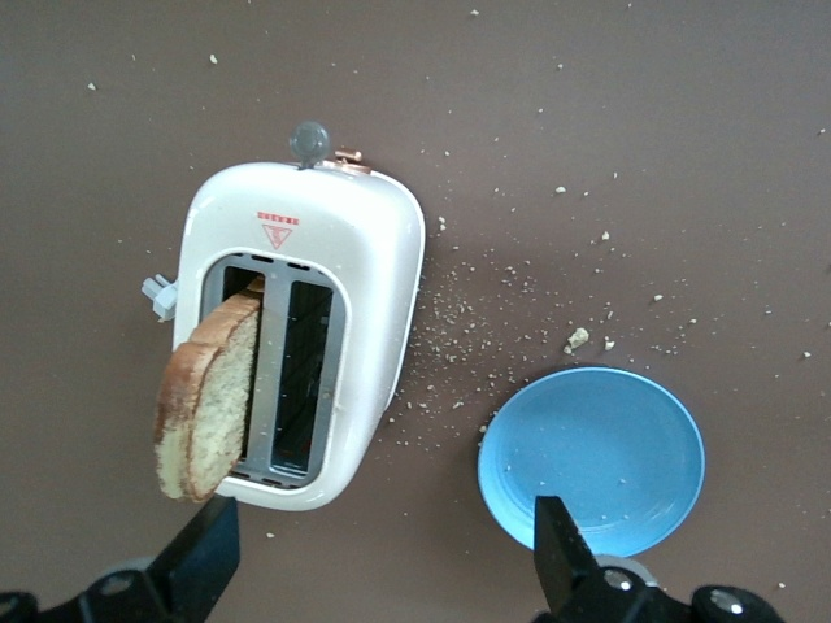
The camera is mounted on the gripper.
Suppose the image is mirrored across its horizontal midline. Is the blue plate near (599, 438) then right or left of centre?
right

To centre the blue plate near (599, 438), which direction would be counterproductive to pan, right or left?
left

